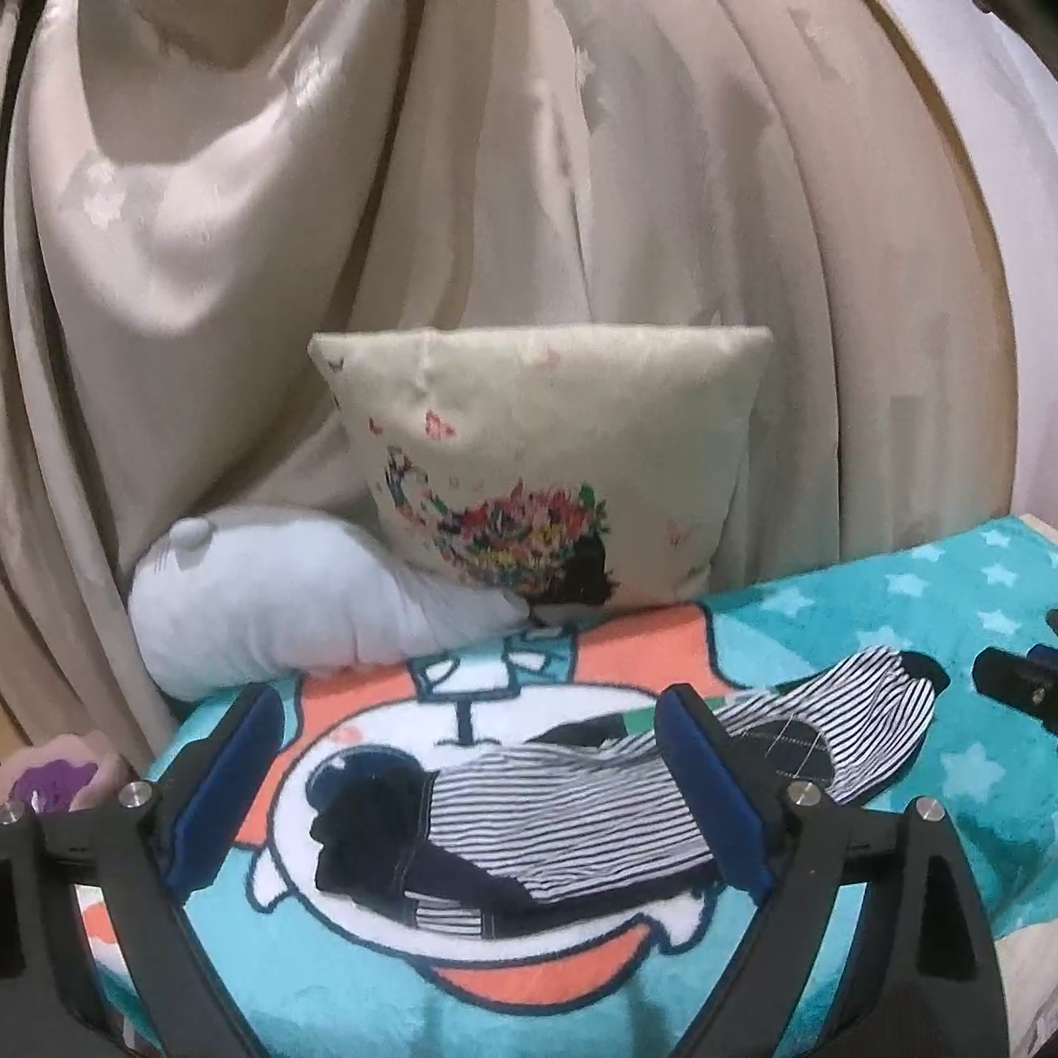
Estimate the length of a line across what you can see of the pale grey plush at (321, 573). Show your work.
True size ≈ 17.0 cm
Edges: (309, 509), (340, 670)
Size in the image = √((340 − 309)² + (670 − 509)²) = 164 px
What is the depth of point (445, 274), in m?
0.476
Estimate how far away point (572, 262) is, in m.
0.448
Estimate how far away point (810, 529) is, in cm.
45.9
